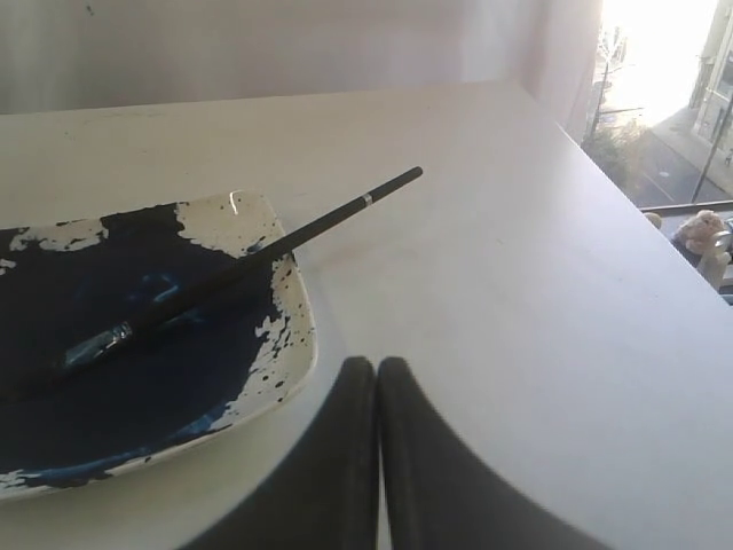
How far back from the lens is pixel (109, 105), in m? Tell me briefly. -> Seen from the camera, pixel (109, 105) lies at a depth of 0.773 metres.
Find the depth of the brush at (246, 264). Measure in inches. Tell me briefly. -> The distance from the camera to the brush at (246, 264) is 15.1 inches.
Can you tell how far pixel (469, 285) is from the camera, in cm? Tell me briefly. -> Measured from the camera, pixel (469, 285) is 38.9 centimetres away.
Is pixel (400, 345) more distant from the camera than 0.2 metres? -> Yes
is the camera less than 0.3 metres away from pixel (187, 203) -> No
